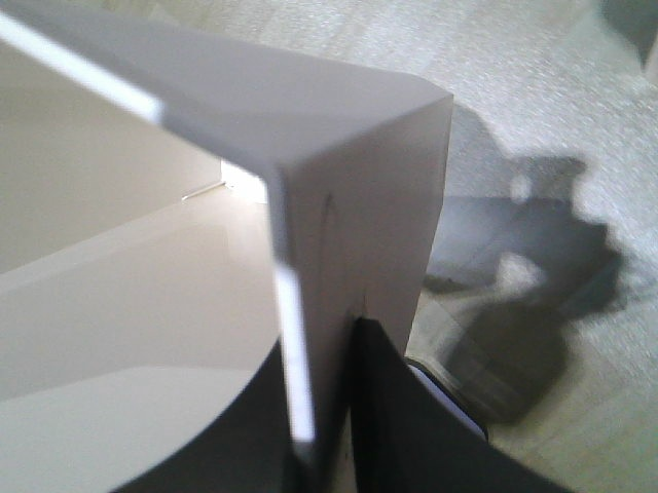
Operator: depth from camera for pixel (372, 426)
No need to be exact. Spell it out.
Robot: Eighty-seven millimetres
Operator: Who is nearer to the camera, pixel (224, 316) or pixel (468, 187)?
Robot: Pixel (224, 316)
Operator: From this vantage point, how far off is pixel (334, 431)? No need to be exact. Spell it out.
Robot: Ninety-four millimetres
Operator: What's the camera depth reading for pixel (165, 274)? No need to be exact. Spell it out.
Robot: Three hundred eighty-seven millimetres
Operator: What distance separates pixel (468, 187) from pixel (334, 431)? No need to be exact. Spell it out.
Robot: Six hundred thirty-four millimetres
Operator: What's the distance from my viewpoint to pixel (559, 329)? No need to be exact. Spell it out.
Robot: Six hundred seventy-one millimetres
Operator: Is pixel (469, 325) more than 340 millimetres from where the picture was taken?
Robot: Yes
Operator: Determine the distance from pixel (165, 274) to pixel (469, 325). No need to be exact. Spell it out.
Robot: Four hundred seventy millimetres
